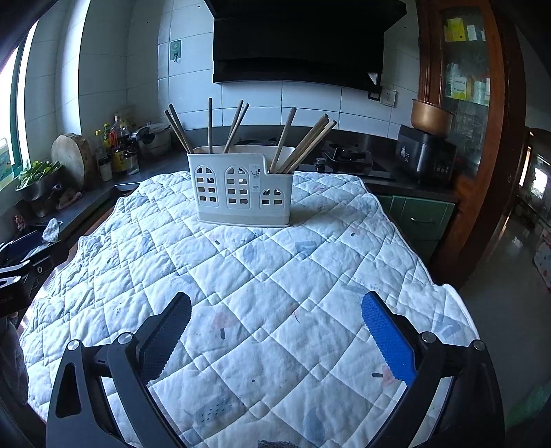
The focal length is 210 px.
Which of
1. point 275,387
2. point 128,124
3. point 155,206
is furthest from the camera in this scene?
point 128,124

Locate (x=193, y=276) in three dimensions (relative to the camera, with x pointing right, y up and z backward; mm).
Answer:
(-122, -63, -300)

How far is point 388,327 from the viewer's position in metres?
0.077

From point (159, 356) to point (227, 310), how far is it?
190 millimetres

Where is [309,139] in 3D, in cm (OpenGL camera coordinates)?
(5.2, 14.3, -29.5)

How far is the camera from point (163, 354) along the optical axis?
0.072 metres

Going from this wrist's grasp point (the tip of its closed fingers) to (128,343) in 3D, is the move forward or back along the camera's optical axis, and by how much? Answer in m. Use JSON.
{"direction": "back", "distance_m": 0.069}

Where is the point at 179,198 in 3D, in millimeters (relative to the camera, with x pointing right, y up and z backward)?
(-248, 95, -510)

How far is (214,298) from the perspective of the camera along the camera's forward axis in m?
0.268

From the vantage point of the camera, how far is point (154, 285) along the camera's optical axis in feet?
0.905

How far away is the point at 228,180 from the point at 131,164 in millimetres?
747

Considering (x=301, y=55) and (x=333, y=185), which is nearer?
(x=333, y=185)

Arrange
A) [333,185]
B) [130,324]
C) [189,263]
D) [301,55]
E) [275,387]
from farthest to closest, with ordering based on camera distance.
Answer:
1. [301,55]
2. [333,185]
3. [189,263]
4. [130,324]
5. [275,387]

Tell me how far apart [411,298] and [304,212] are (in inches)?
11.15

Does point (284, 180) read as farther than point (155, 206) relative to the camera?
No

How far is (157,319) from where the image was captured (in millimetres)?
79

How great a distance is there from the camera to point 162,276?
0.962 feet

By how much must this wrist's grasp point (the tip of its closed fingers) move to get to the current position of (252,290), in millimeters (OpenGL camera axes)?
(-31, -40, -152)

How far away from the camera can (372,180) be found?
731mm

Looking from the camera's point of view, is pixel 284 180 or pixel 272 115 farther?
pixel 272 115

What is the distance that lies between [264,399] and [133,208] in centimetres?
53.9

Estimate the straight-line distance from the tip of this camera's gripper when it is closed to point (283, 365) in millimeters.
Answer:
122

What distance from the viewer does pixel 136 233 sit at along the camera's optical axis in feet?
1.256

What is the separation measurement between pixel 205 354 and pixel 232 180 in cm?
27.9

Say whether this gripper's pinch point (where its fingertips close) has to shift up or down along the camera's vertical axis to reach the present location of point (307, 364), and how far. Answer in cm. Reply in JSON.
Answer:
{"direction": "down", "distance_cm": 10.4}

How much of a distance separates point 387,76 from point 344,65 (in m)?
0.310

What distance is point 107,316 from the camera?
0.709 feet
